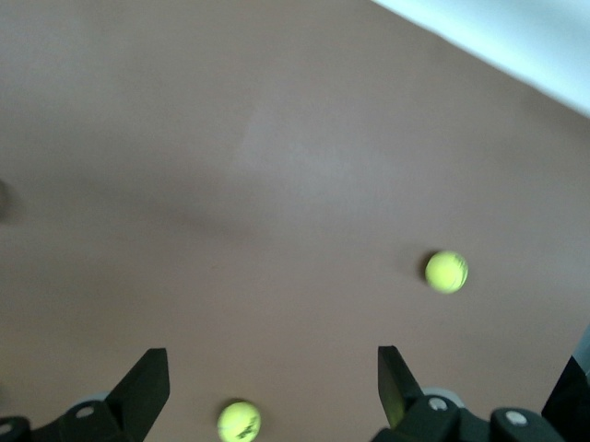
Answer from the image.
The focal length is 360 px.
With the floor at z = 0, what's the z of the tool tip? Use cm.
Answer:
The tips are 44.9cm up.
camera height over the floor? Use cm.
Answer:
It's 60.1cm up.
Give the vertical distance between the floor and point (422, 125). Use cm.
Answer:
Its height is 0.0cm.
